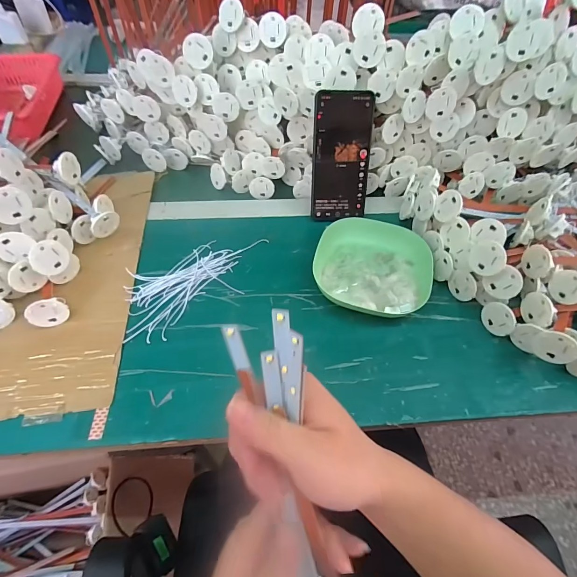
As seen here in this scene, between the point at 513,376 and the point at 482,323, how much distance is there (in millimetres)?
66

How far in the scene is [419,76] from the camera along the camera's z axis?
1.386 feet

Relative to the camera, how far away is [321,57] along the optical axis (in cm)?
42.0

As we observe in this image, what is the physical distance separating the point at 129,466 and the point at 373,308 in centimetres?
61.2

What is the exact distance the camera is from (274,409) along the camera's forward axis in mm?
197

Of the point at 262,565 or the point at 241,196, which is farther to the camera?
the point at 241,196

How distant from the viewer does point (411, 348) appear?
1.248 ft

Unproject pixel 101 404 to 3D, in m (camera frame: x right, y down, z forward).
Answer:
(-0.186, 0.115, 0.330)

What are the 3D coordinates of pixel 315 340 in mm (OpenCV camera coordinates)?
(31, 59, 378)

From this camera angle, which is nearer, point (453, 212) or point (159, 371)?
point (159, 371)

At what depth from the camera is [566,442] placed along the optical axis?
998 mm

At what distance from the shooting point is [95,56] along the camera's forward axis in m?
0.773

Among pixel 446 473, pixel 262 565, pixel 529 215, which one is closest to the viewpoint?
pixel 262 565

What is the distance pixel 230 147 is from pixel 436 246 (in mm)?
346

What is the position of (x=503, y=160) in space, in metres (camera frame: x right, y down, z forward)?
(0.300, -0.179, 0.464)

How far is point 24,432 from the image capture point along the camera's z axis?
0.312 meters

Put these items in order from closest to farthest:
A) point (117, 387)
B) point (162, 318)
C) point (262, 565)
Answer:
1. point (262, 565)
2. point (117, 387)
3. point (162, 318)

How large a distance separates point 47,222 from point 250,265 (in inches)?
9.66

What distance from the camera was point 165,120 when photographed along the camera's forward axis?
522mm

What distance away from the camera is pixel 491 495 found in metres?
0.918

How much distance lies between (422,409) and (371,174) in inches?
13.09

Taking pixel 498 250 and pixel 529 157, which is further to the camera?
pixel 529 157

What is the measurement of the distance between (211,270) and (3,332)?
9.29 inches
